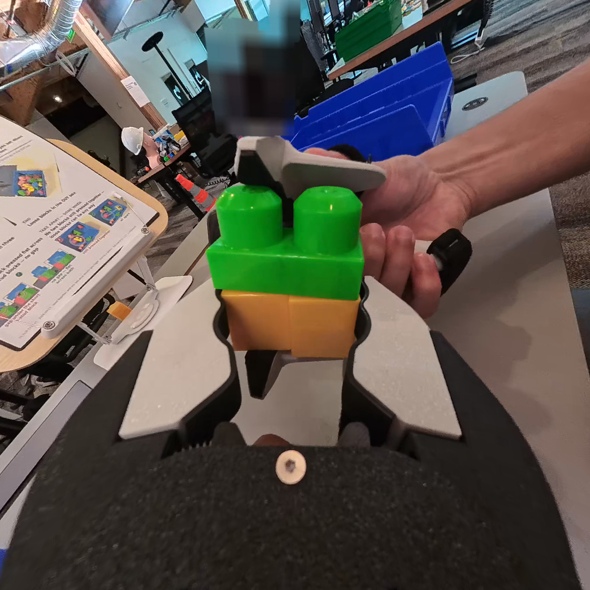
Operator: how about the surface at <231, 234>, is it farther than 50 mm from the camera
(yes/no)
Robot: Yes.
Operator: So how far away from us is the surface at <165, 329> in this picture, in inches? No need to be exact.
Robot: 3 in.
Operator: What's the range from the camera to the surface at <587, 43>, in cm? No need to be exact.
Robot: 160 cm.
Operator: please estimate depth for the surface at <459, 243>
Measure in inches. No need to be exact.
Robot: 6 in.
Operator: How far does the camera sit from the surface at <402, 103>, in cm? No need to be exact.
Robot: 44 cm.
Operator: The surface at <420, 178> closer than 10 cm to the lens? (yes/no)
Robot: No.
